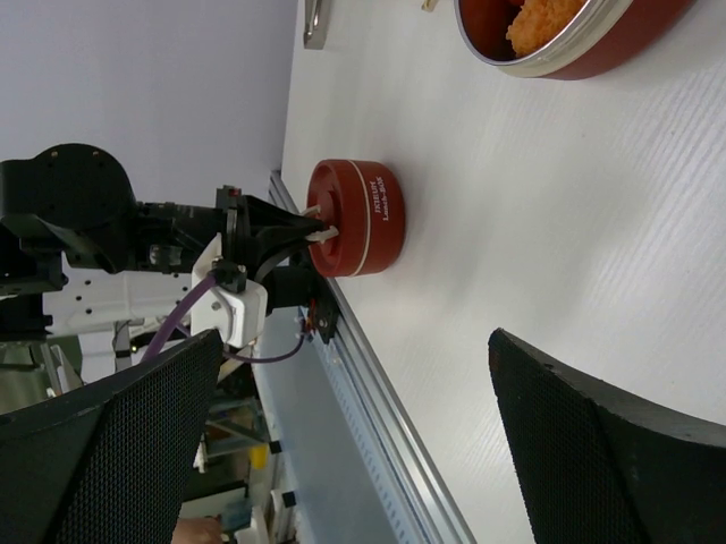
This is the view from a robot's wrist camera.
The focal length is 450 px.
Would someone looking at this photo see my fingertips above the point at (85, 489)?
yes

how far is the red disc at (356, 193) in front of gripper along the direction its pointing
around 23.2 cm

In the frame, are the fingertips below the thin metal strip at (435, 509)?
no

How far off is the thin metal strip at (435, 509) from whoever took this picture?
around 41.0 cm

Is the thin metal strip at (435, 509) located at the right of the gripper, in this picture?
yes

